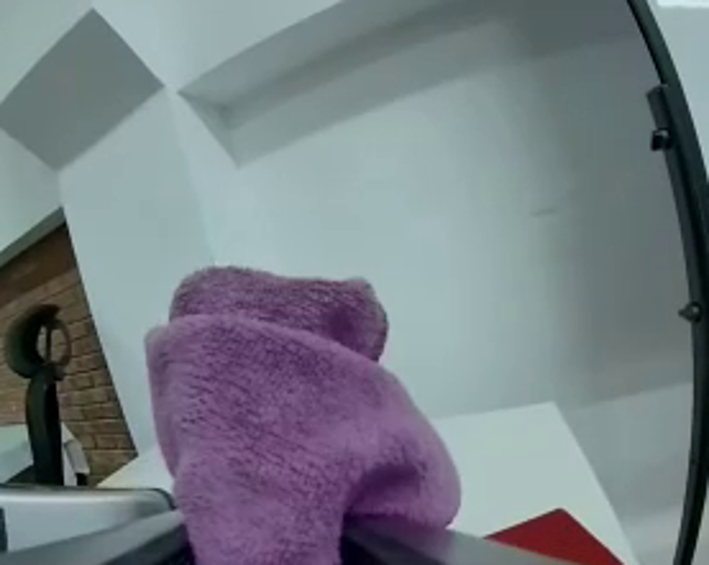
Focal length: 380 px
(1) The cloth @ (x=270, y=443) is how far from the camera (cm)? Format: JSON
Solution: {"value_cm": 7.6}
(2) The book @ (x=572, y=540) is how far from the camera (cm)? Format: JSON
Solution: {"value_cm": 24.0}
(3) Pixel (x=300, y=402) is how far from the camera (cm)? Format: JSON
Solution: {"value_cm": 8.4}
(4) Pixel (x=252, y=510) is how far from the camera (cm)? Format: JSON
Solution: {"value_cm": 6.9}
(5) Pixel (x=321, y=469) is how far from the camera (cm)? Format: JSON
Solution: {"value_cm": 7.8}
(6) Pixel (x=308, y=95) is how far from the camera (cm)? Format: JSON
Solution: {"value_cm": 77.8}
